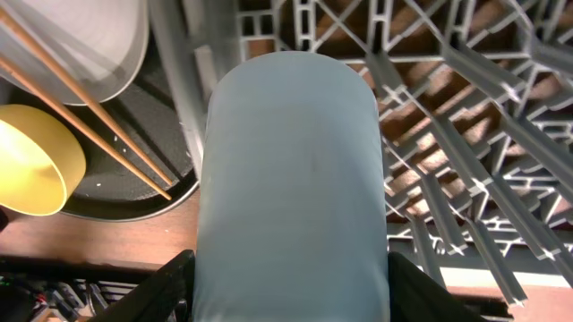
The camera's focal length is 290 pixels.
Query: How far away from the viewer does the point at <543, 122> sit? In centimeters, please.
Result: 21.0 cm.
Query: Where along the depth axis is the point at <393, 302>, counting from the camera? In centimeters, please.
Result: 8.2 cm.
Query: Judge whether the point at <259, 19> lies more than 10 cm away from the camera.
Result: Yes.
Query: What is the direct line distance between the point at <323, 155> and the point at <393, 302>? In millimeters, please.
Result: 47 mm.
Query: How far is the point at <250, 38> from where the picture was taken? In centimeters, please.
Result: 21.2 cm.
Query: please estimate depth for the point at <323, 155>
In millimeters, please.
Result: 81 mm.
